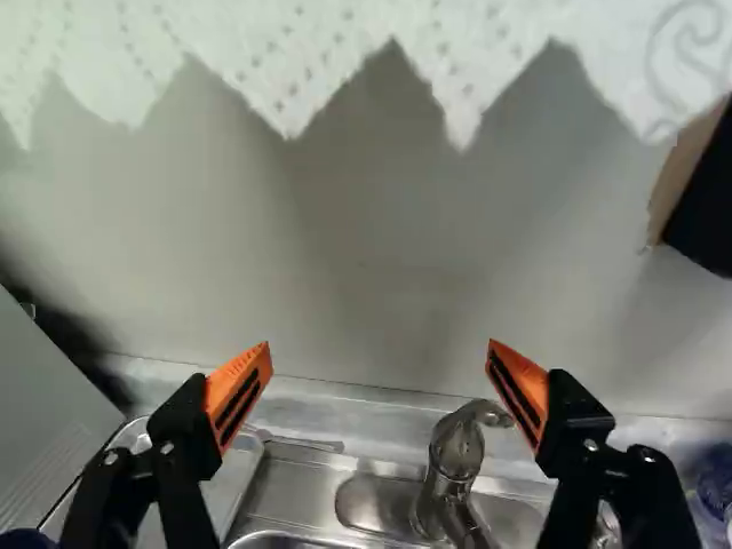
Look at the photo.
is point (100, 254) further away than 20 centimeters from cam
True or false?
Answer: true
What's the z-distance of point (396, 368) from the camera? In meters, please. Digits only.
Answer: 0.36
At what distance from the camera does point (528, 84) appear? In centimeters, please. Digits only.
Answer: 18
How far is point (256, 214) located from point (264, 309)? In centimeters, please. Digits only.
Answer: 12
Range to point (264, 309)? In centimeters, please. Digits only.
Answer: 33
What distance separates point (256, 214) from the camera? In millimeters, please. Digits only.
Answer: 260
